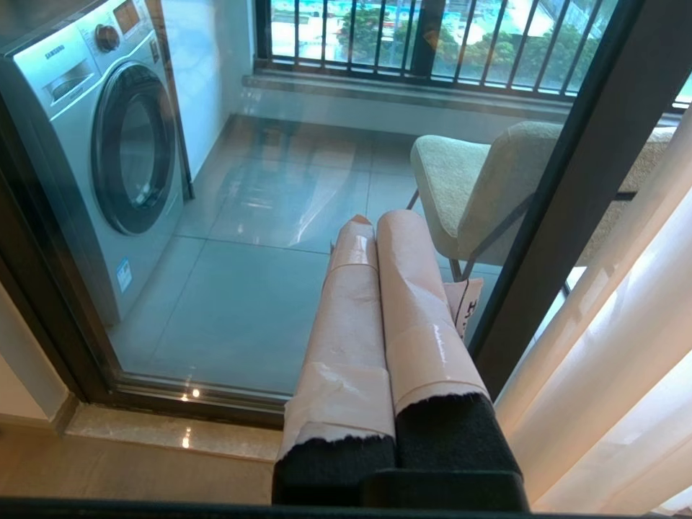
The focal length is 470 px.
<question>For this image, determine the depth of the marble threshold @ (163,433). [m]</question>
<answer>around 1.209 metres</answer>
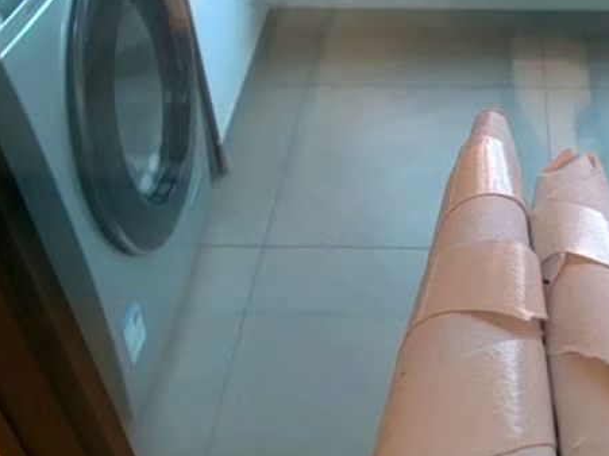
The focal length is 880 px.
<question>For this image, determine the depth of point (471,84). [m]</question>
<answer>around 0.741 metres</answer>
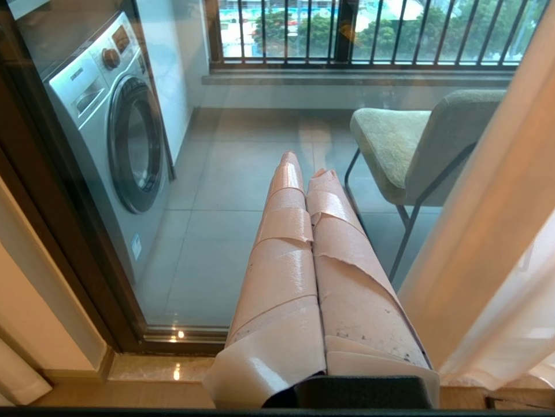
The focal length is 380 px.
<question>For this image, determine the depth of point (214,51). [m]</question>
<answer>around 0.627 metres</answer>
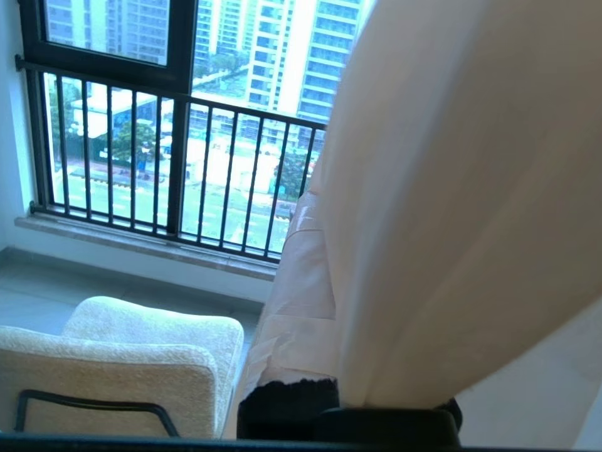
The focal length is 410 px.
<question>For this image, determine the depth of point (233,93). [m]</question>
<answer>around 1.884 metres</answer>
